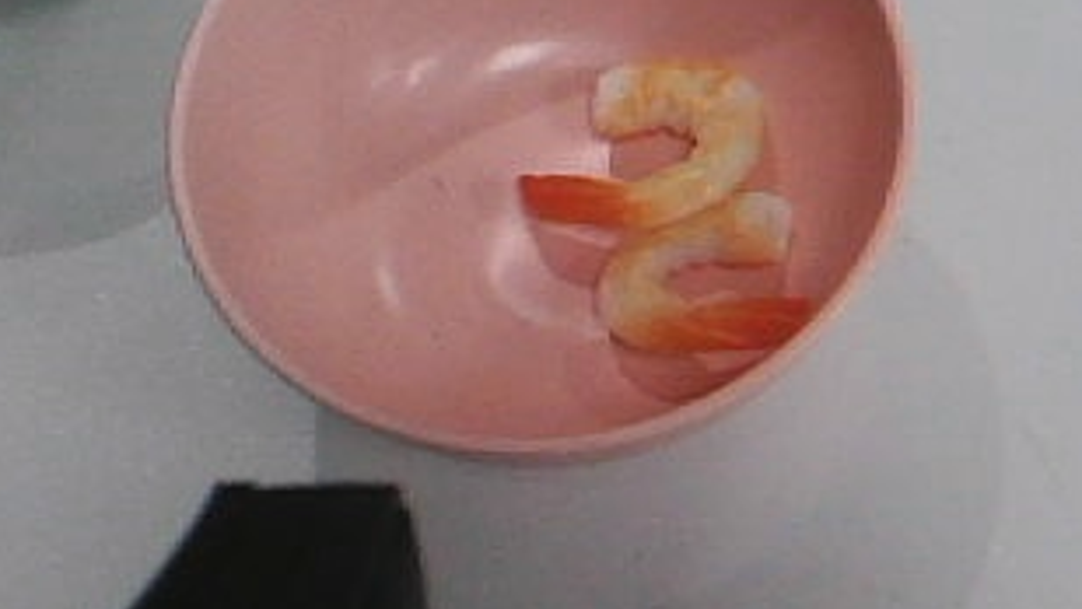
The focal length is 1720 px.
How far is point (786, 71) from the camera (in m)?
0.357
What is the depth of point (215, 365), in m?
0.356
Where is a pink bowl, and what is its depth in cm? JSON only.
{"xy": [400, 50], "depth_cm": 36.1}
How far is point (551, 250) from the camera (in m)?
0.357
